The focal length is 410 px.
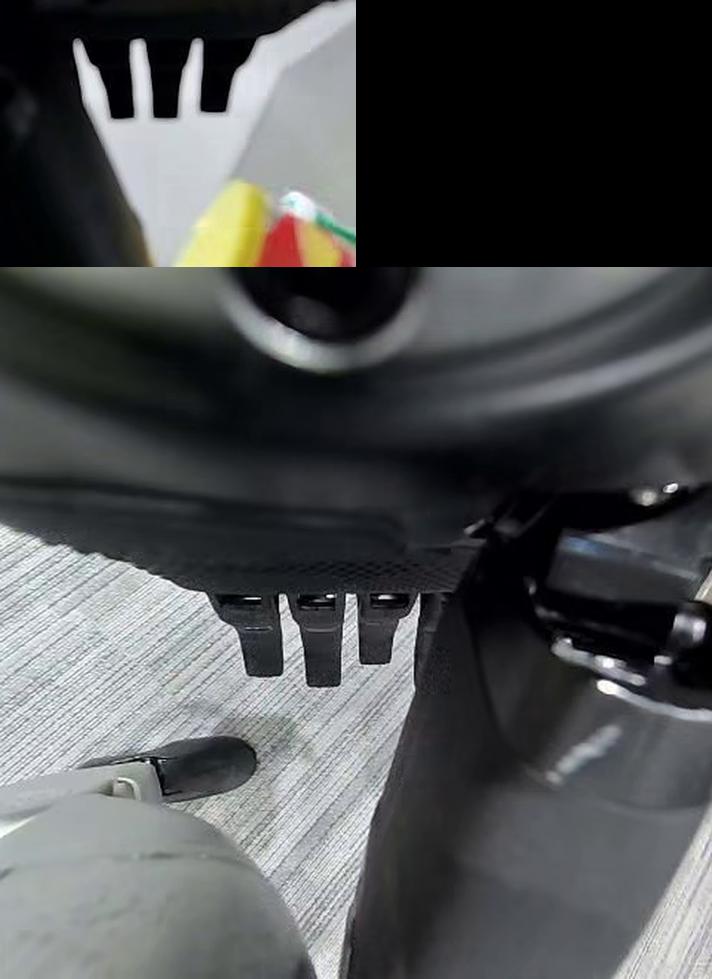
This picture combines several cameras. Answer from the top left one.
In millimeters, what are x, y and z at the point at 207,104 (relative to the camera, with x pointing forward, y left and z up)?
(124, -9, 9)

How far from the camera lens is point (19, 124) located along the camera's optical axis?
0.060 meters

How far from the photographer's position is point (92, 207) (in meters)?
0.071

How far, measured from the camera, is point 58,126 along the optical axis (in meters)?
0.065

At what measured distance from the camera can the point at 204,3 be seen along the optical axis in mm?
65

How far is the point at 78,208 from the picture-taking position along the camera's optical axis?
0.069 metres

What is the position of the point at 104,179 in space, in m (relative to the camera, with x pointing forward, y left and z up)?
(0.074, 0.013, -0.008)

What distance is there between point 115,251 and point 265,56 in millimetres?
949

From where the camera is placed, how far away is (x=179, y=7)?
64 mm

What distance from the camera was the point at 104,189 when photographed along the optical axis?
0.074 meters

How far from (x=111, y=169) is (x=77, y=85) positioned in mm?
18

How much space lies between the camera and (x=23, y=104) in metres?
0.060

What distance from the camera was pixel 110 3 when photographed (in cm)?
6.0

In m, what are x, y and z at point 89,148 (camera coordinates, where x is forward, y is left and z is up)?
(0.071, 0.016, -0.003)
